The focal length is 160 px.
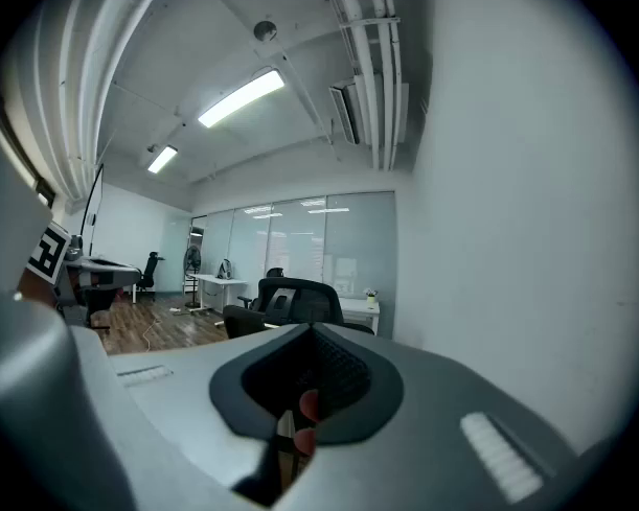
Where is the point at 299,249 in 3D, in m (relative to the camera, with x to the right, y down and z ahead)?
(-0.382, -0.120, 3.027)

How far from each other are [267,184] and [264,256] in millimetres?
1692

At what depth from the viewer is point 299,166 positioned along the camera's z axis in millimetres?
3140

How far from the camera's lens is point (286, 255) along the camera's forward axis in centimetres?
311.5

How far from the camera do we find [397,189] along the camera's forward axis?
8.101 feet

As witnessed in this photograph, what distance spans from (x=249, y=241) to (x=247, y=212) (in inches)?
29.50

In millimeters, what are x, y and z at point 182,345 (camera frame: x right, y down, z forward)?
(-2043, 1384, 1754)

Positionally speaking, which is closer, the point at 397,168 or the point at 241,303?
the point at 397,168

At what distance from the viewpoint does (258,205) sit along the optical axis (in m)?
3.447

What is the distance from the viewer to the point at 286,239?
3141 mm

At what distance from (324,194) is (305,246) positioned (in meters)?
1.053

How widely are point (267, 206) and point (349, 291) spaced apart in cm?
251.4

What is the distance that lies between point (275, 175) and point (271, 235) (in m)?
1.442

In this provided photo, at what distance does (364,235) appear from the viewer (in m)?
2.656

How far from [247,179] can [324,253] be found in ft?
9.338

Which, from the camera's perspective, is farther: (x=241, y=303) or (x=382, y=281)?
(x=241, y=303)

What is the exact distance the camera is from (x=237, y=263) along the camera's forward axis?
11.516 ft

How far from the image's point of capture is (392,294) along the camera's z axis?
2.441m

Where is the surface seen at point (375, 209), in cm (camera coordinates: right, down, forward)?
(98.6, -79.5, 261.3)

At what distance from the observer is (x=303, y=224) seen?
119.71 inches

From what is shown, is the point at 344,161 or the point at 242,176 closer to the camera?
the point at 344,161
